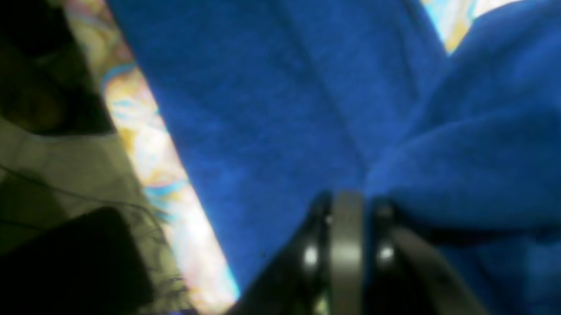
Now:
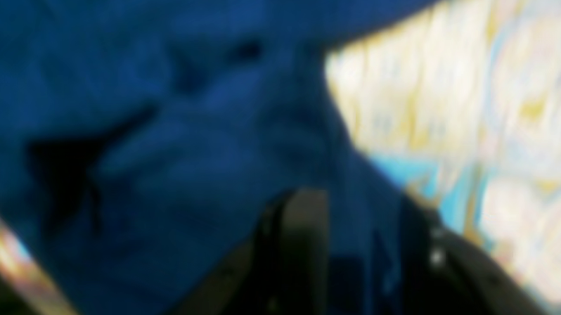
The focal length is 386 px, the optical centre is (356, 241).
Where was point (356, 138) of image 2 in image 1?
out of view
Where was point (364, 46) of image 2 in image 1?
out of view
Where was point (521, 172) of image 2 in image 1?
out of view
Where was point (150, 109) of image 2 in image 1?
hidden
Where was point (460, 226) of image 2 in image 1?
out of view
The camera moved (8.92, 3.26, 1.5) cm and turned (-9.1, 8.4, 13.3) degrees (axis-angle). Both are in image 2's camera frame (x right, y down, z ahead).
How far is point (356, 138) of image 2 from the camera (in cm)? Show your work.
In image 1: out of view, so can't triangulate
Depth ≈ 19.4 cm
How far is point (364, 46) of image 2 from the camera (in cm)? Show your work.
In image 1: out of view, so can't triangulate
Depth ≈ 18.9 cm
